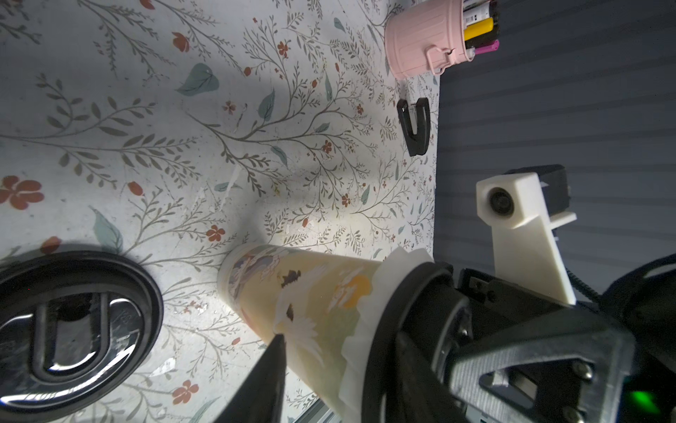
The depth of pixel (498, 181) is 145 millimetres.
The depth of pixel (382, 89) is 387 millimetres.
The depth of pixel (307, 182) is 279 millimetres.
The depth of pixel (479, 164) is 593 millimetres.
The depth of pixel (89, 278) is 135 millimetres.
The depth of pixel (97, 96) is 144 millimetres.
